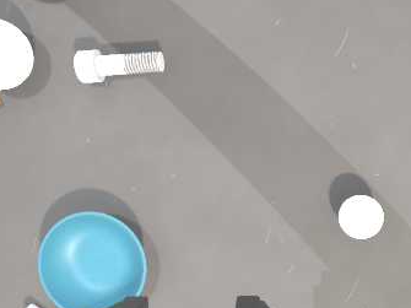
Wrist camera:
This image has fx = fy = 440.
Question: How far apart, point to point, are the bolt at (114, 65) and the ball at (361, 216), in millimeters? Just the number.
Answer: 277

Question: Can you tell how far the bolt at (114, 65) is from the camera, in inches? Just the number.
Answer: 17.5

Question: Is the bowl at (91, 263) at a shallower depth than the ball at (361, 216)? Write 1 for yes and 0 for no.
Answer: 0

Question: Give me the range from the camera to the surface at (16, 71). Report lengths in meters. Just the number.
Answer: 0.442

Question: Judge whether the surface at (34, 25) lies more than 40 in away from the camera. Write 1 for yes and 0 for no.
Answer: 0

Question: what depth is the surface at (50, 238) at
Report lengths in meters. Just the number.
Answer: 0.460

